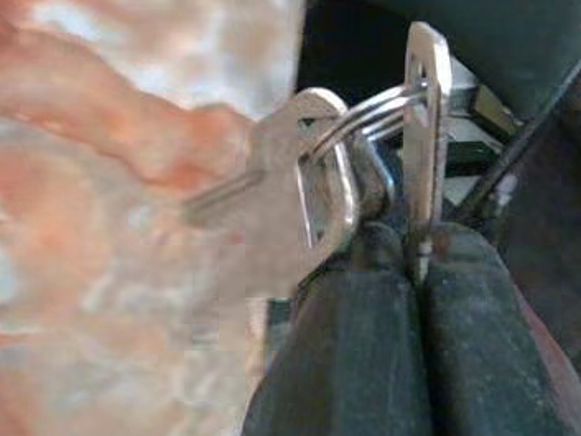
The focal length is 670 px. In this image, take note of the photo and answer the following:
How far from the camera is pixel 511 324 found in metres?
0.065

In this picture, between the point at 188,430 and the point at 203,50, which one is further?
the point at 188,430

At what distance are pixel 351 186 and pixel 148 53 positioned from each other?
204 mm

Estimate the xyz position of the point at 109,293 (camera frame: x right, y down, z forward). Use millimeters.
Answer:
(-90, 38, 337)

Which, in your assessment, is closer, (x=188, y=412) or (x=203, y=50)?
(x=203, y=50)

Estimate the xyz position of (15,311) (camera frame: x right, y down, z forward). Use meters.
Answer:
(-0.123, 0.042, 0.306)

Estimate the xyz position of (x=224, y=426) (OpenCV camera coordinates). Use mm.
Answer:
(-47, 152, 485)

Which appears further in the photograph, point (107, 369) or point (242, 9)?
point (107, 369)

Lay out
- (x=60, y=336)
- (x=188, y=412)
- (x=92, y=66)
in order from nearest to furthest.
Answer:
(x=92, y=66)
(x=60, y=336)
(x=188, y=412)

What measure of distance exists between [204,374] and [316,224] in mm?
352

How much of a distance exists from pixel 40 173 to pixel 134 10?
76 millimetres

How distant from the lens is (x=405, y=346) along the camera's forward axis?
0.063 metres

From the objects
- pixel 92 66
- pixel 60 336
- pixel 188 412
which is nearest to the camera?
pixel 92 66

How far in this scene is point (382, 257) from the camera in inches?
3.19

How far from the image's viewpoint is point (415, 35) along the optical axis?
3.71 inches

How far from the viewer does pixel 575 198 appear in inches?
33.47

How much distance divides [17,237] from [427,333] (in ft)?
0.830

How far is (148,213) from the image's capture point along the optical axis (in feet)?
1.065

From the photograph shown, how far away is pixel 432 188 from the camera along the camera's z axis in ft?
0.278

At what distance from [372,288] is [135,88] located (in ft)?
0.768

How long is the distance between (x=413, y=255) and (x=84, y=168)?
234 mm

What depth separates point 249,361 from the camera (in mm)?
456

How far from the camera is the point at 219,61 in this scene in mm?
302
